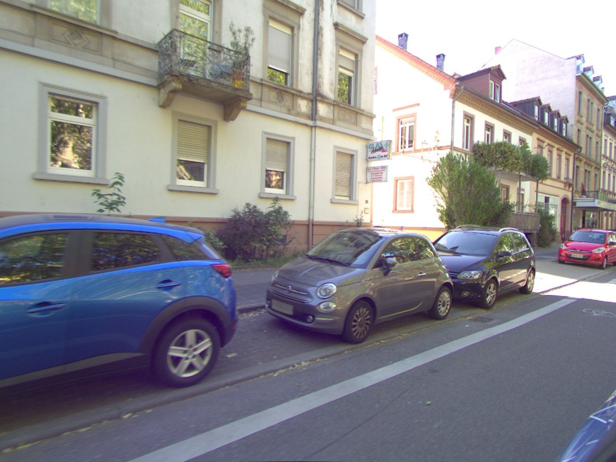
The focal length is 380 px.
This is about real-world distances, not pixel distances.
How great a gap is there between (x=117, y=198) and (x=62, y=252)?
5915 millimetres

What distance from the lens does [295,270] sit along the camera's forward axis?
5.55 m

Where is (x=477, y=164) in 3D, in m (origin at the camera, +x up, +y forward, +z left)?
(3.01, 18.38, -8.02)

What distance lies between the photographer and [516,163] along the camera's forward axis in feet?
68.9

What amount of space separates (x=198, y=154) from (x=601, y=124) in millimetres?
44884

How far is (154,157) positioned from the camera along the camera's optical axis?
9622 millimetres

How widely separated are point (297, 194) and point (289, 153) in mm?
1342

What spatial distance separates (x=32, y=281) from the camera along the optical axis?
9.22 ft

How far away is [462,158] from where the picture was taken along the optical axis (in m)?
19.7

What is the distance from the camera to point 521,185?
85.5 feet

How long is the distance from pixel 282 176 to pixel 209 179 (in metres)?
2.98

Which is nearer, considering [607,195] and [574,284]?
[574,284]

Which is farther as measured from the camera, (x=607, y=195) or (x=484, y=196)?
(x=607, y=195)

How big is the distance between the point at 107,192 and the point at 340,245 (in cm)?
572

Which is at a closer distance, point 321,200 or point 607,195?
point 321,200

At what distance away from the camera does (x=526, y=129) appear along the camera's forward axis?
26.4 metres

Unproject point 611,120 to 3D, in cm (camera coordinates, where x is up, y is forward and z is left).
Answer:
(1116, 4111, -3184)

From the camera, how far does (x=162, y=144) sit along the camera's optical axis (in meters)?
9.74

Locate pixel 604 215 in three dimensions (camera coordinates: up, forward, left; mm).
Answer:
(1625, 42221, -31876)

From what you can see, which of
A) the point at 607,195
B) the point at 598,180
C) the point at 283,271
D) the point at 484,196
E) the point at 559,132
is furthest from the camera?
the point at 598,180

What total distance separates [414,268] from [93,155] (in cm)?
765

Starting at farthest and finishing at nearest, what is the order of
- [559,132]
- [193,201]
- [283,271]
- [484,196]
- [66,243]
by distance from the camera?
[559,132]
[484,196]
[193,201]
[283,271]
[66,243]

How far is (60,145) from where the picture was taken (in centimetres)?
1347
